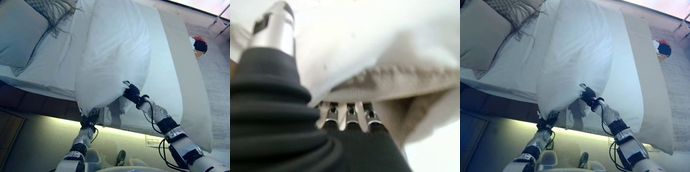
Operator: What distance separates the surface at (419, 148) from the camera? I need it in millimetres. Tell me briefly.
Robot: Roughly 293 millimeters from the viewpoint.
